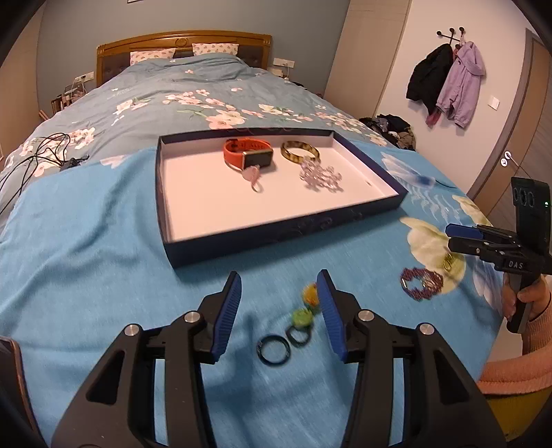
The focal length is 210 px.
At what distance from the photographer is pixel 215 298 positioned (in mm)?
91

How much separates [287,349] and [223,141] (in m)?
0.27

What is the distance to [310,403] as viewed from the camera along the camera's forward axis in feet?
0.32

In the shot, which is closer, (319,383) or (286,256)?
(319,383)

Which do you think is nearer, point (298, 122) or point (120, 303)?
point (120, 303)

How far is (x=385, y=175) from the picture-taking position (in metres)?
0.29

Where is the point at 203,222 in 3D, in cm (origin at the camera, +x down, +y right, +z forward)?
(0.1, -7.0, 18.8)

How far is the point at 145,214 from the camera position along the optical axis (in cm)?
17.7

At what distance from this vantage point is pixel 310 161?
0.29m

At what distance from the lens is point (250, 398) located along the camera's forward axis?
0.10 meters

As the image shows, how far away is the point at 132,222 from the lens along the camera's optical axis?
166mm

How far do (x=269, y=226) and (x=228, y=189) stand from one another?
0.09 metres

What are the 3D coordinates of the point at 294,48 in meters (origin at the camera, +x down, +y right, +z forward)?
(-1.951, 0.172, 1.785)

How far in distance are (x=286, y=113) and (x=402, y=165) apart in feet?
1.80

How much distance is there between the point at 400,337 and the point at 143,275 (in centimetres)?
16.9

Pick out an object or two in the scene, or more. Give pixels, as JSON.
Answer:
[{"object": "green-stone ring", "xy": [299, 323]}, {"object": "black ring", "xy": [273, 350]}, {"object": "pink ring", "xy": [254, 176]}, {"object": "door", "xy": [511, 145]}, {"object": "clear bead bracelet", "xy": [321, 178]}, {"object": "tortoiseshell bangle", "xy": [299, 150]}]

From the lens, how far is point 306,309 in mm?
143

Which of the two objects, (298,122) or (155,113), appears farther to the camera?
(298,122)
